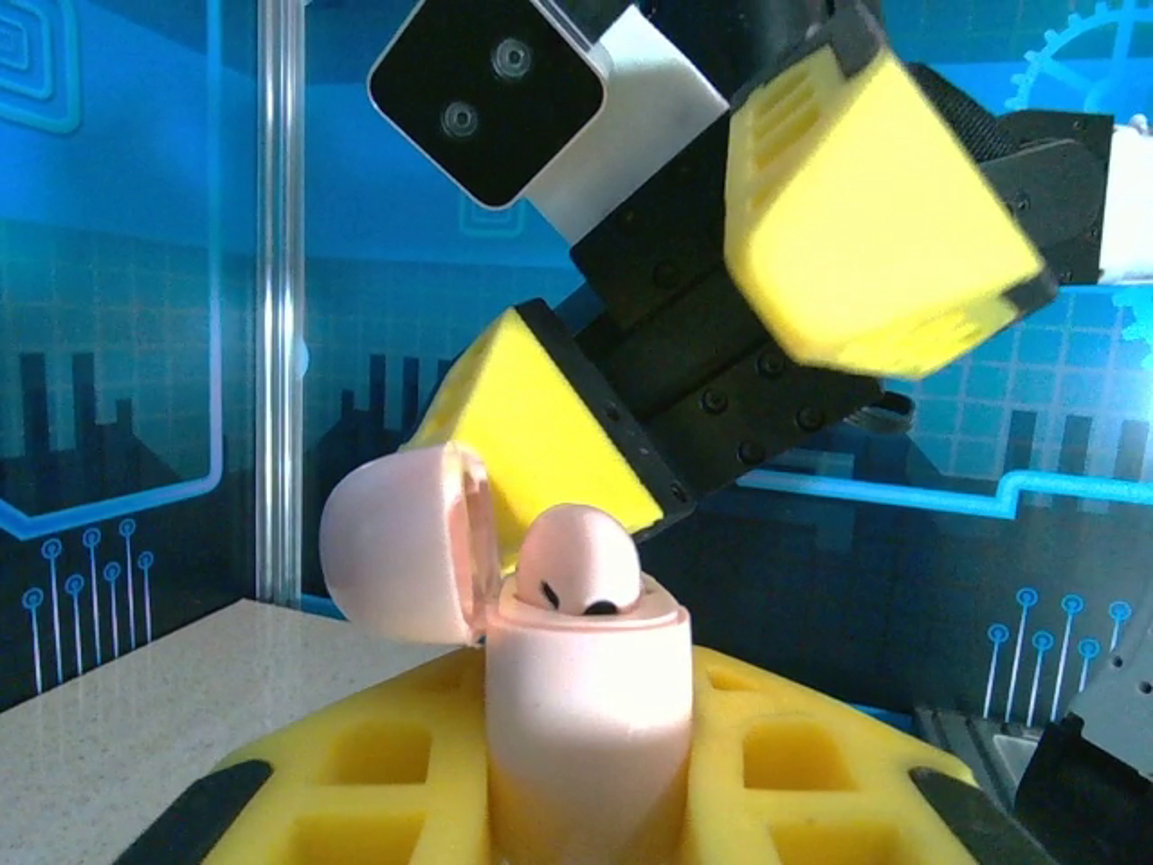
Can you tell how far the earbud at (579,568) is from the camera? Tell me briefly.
The depth of the earbud at (579,568) is 6.5 cm.
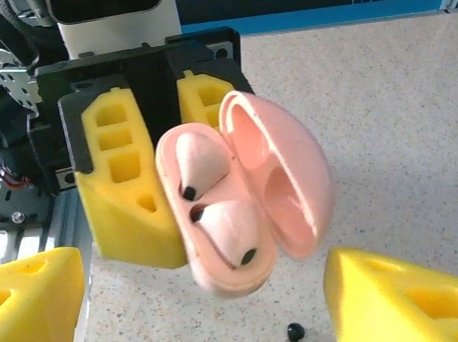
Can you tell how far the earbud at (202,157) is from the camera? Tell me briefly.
The depth of the earbud at (202,157) is 10.6 cm.
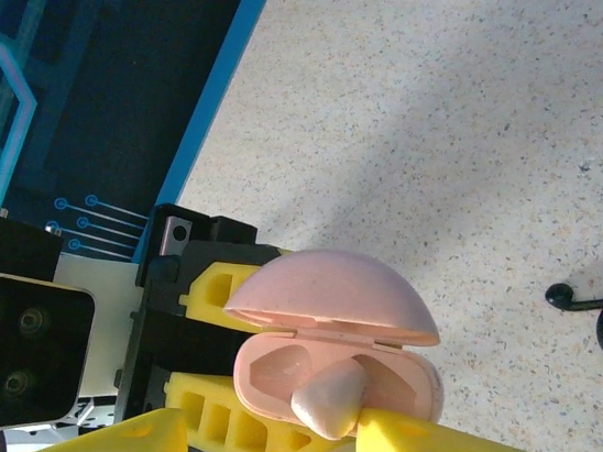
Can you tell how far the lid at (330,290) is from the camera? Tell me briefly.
The depth of the lid at (330,290) is 9.5 cm.
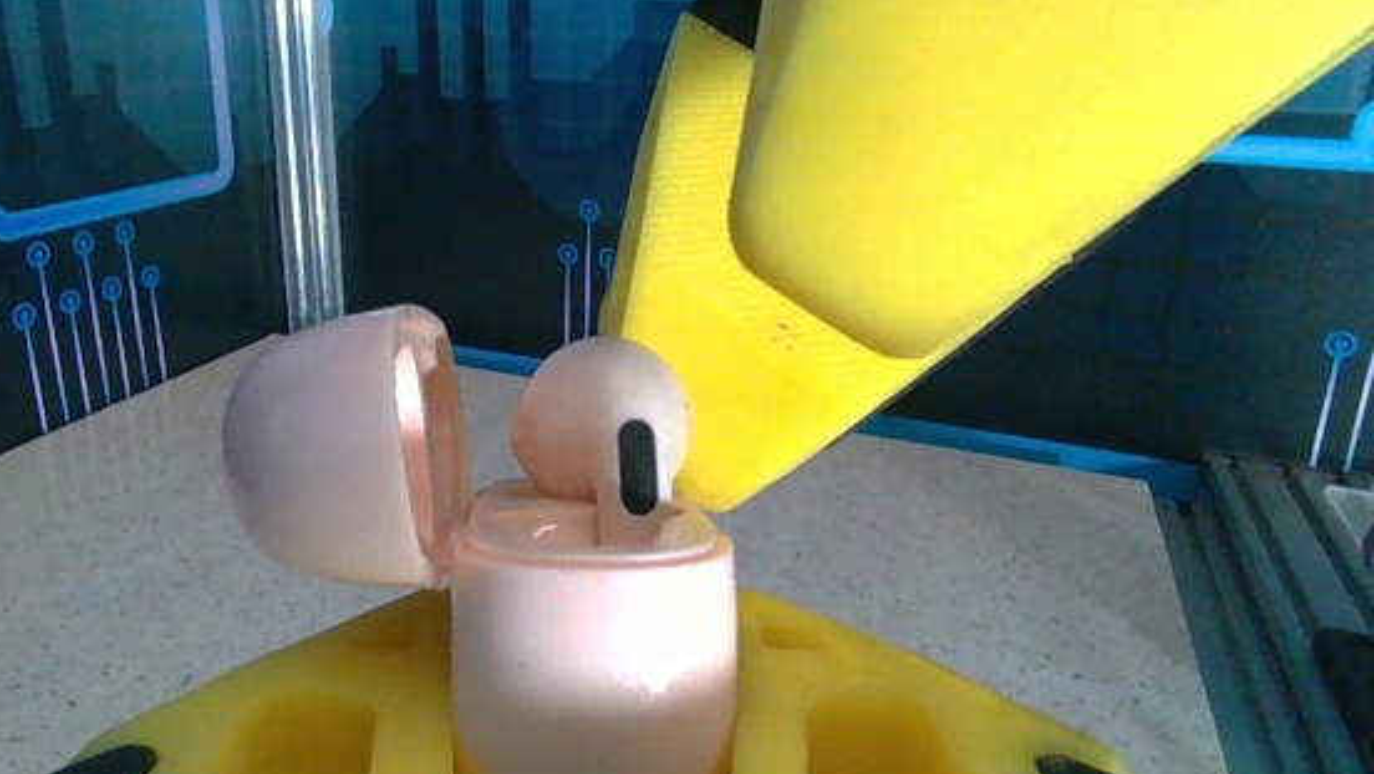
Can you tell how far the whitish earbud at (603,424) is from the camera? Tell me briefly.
The depth of the whitish earbud at (603,424) is 7.6 cm.
